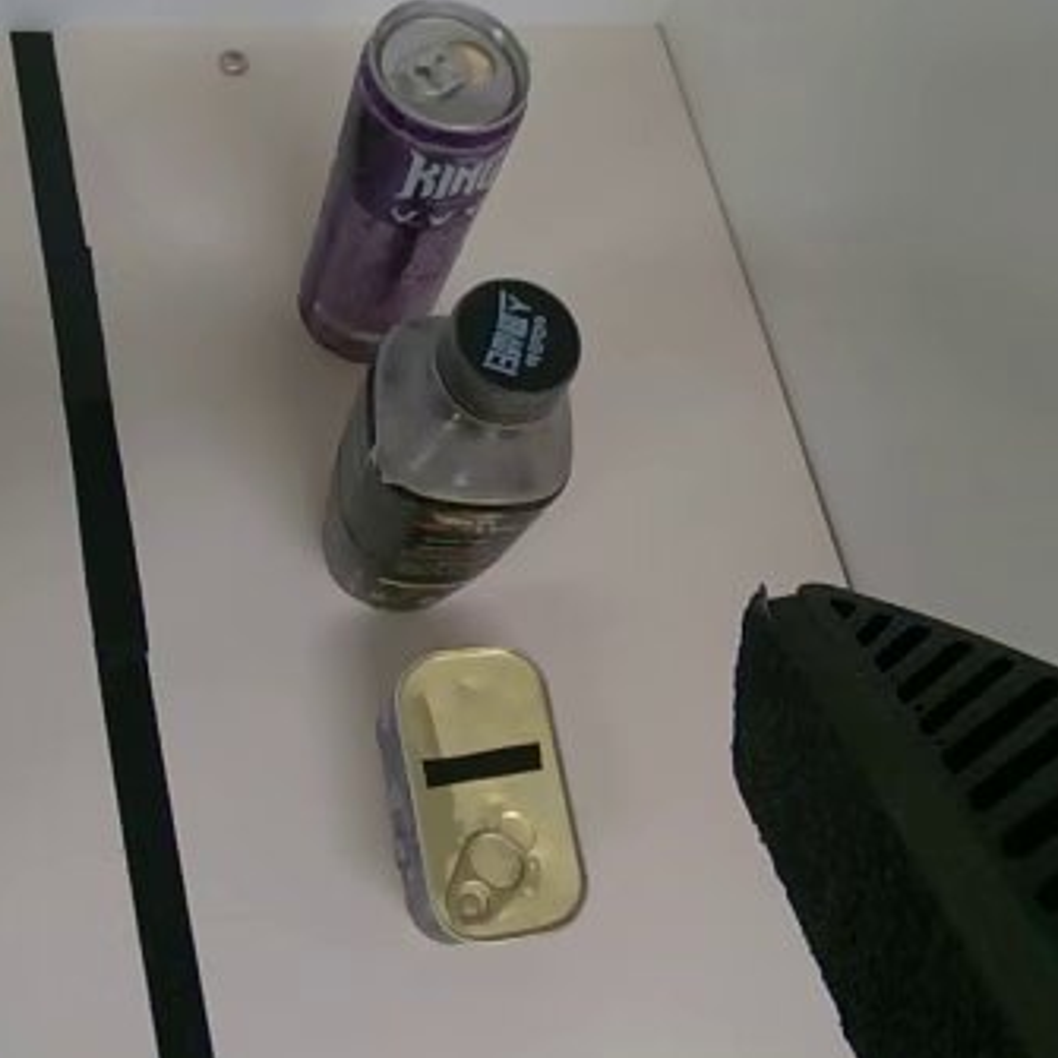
would the SPAM tin be more than 0.05 meters across
Return a boolean.
=> true
The SPAM tin — real length (metres)? No need to be exact.
=> 0.10 meters
i need the depth for the purple can
Use metres. No need to be exact.
=> 0.42 meters
